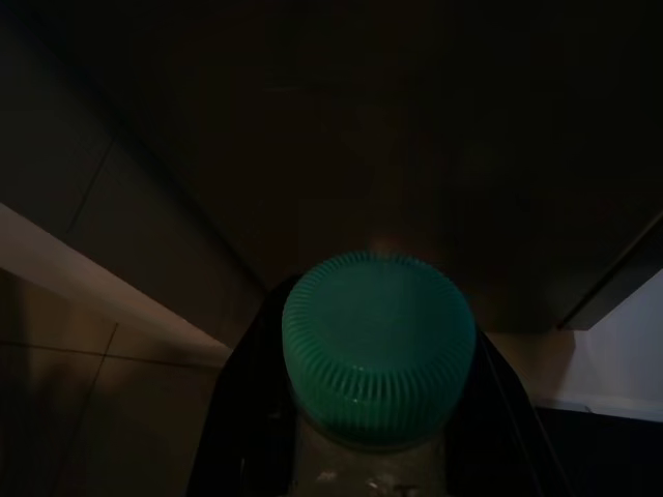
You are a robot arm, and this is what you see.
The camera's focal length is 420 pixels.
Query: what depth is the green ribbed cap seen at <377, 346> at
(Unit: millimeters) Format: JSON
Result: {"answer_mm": 66}
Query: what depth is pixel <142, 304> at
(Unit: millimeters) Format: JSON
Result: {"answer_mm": 598}
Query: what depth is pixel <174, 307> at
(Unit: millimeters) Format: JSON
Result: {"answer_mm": 601}
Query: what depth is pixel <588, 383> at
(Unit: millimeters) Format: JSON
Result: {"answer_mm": 786}
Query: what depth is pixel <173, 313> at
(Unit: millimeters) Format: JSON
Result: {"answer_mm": 605}
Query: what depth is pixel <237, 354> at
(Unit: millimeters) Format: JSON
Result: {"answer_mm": 79}
